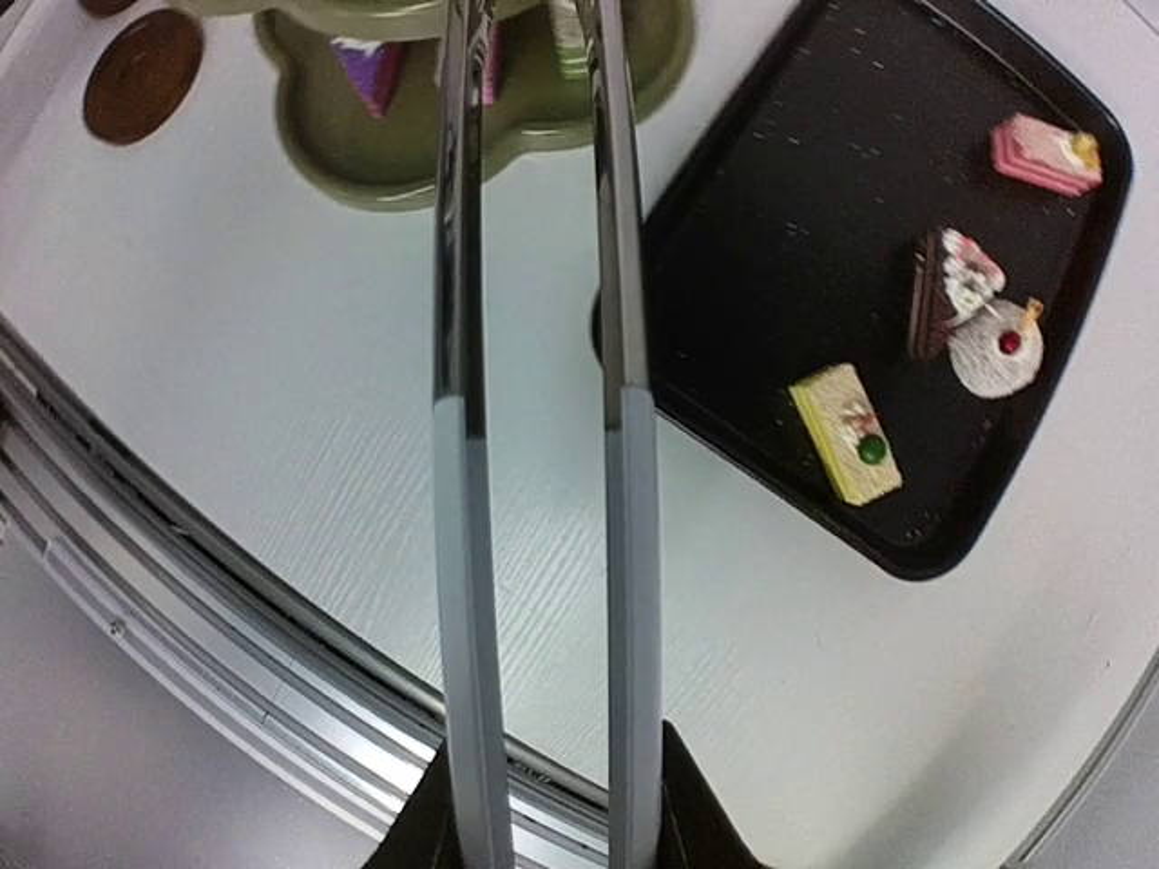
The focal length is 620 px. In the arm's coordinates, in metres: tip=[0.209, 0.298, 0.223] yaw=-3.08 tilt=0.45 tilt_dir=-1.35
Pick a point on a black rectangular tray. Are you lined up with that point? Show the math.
Black rectangular tray: at (846, 149)
Spot straight below the gripper: (596, 530)
Gap right in the image ≈ 0.145 m
Gap up in the image ≈ 0.207 m
Image right, in the arm's axes = (cos(yaw), sin(yaw)) = (cos(-3.08), sin(-3.08)) = (-0.998, -0.062)
Image up, in the arm's axes = (-sin(yaw), cos(yaw)) = (0.062, -0.998)
Move = gap right × image right + gap up × image up = 0.145 × (-0.998, -0.062) + 0.207 × (0.062, -0.998) = (-0.132, -0.216) m
Target = tip + move = (0.209, 0.298) + (-0.132, -0.216) = (0.077, 0.082) m
Length of the move = √((-0.132)² + (-0.216)²) = 0.253 m
Lined up (within 0.02 m)? 0.253 ≥ 0.02, so no
